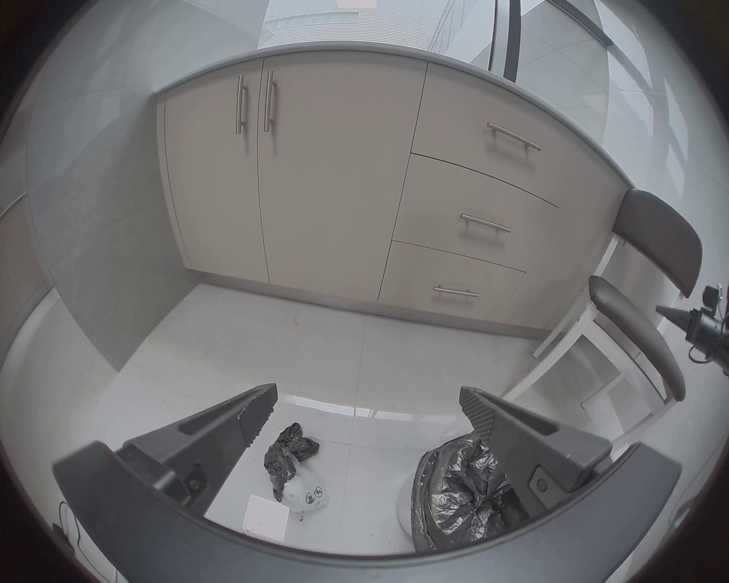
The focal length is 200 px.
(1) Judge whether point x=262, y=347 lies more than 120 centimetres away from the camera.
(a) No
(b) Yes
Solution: a
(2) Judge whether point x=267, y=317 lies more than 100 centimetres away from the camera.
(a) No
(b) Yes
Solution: a
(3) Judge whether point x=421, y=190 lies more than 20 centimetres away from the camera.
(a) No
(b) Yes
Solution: b
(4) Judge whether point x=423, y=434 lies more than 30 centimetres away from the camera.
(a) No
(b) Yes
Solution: b
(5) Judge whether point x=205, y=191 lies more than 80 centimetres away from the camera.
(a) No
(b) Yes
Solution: a
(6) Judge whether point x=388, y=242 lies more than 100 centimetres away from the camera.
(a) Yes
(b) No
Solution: b
